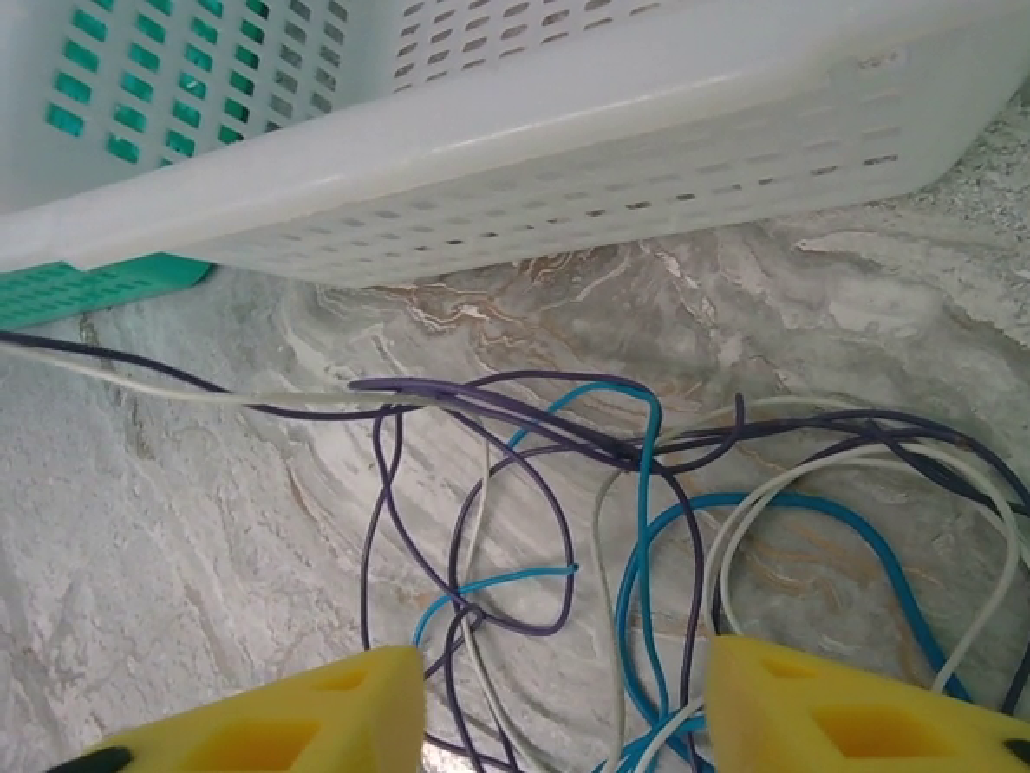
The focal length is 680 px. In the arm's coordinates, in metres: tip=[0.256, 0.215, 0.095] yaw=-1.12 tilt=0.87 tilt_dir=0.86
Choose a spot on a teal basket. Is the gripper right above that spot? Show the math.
Teal basket: at (87, 286)
Going straight down, the gripper lands at: (705, 663)
Gap right in the picture ≈ -0.225 m
Gap up in the picture ≈ 0.142 m
Picture right, in the arm's axes = (cos(yaw), sin(yaw)) = (cos(-1.12), sin(-1.12)) = (0.436, -0.900)
Picture up, in the arm's axes = (-sin(yaw), cos(yaw)) = (0.900, 0.436)
Move = gap right · picture right + gap up · picture up = -0.225 · (0.436, -0.900) + 0.142 · (0.900, 0.436) = (0.030, 0.264) m
New position = tip + move = (0.256, 0.215) + (0.030, 0.264) = (0.286, 0.479) m
Length of the move = √(0.030² + 0.264²) = 0.266 m
Lined up (within 0.02 m)? 0.266 ≥ 0.02, so no
